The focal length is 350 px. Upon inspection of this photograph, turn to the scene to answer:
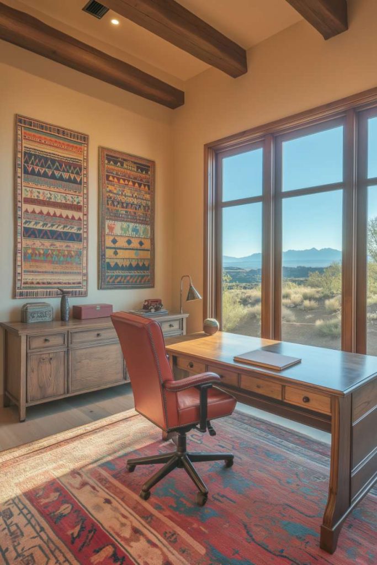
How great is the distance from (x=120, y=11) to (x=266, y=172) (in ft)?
6.38

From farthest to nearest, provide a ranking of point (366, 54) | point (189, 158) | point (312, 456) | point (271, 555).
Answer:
point (189, 158) → point (366, 54) → point (312, 456) → point (271, 555)

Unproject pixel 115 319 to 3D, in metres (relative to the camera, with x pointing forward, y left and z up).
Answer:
(2.13, 0.45, -0.23)

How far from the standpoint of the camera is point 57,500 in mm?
1985

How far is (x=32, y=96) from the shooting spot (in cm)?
346

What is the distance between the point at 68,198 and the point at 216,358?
2542mm

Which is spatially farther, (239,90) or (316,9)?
(239,90)

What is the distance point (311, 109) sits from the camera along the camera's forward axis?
325cm

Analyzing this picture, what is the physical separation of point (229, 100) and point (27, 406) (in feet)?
12.4

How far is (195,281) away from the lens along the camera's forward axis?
14.5ft

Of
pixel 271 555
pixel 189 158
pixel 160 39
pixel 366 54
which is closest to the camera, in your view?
pixel 271 555

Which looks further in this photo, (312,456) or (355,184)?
(355,184)

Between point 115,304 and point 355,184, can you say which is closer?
point 355,184

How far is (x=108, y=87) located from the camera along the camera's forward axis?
404 centimetres

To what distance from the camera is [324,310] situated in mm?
3328

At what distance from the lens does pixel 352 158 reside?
307 cm

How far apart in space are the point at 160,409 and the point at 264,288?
2114 millimetres

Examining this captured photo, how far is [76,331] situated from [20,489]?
1.45 meters

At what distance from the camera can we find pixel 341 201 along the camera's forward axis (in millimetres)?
3197

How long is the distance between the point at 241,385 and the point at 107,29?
12.0 feet

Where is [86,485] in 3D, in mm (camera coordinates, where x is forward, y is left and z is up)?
(2121, 617, -1236)

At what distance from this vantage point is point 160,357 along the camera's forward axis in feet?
6.32

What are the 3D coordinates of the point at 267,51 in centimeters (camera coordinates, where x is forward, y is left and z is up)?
(360, -81, 239)
